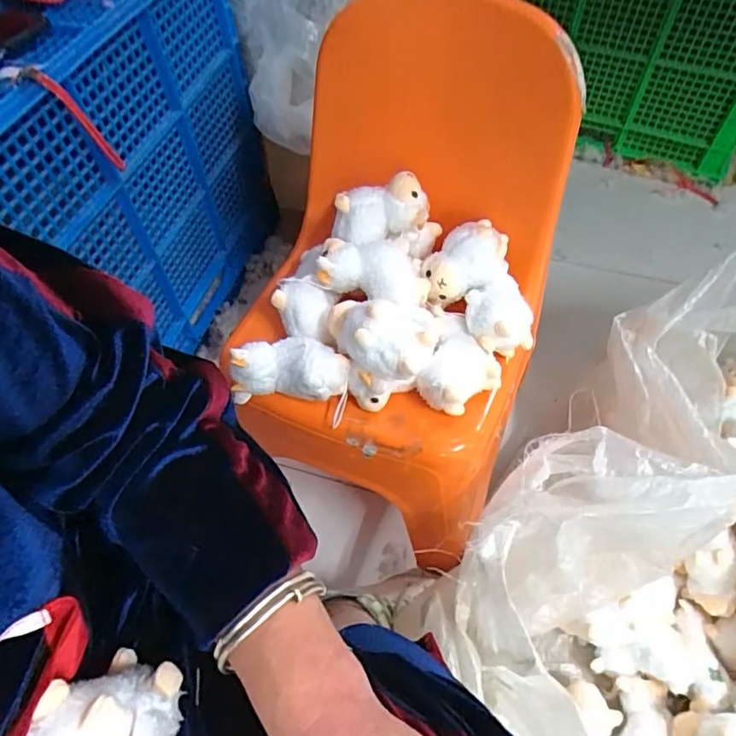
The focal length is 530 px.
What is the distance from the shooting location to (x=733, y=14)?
3.397ft

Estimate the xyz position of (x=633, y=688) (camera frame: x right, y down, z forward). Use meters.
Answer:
(0.328, 0.397, 0.662)

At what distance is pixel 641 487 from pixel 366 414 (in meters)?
0.289

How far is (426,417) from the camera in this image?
559 millimetres

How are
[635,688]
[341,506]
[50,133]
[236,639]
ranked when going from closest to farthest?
[236,639] < [50,133] < [635,688] < [341,506]

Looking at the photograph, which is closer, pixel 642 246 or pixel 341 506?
pixel 341 506

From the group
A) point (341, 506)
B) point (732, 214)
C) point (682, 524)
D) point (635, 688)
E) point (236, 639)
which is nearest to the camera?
point (236, 639)

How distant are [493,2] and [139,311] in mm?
426

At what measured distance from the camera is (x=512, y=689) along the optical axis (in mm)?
545

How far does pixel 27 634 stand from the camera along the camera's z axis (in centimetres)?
29.0

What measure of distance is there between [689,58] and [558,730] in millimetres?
1256

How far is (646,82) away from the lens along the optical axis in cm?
116.3

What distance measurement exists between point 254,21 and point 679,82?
0.907m

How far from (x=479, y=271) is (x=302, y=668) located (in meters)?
0.432

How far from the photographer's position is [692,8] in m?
1.053

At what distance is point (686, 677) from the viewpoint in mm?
648

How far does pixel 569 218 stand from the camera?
1283mm

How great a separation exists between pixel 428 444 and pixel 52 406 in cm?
35.4

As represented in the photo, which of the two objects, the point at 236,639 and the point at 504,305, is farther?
the point at 504,305

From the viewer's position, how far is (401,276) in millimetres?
571

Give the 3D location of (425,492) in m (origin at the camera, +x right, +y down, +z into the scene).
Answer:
(0.063, 0.137, 0.589)

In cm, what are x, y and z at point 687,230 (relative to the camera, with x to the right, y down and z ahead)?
(71.9, -31.0, 120.2)

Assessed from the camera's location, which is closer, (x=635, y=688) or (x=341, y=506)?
(x=635, y=688)
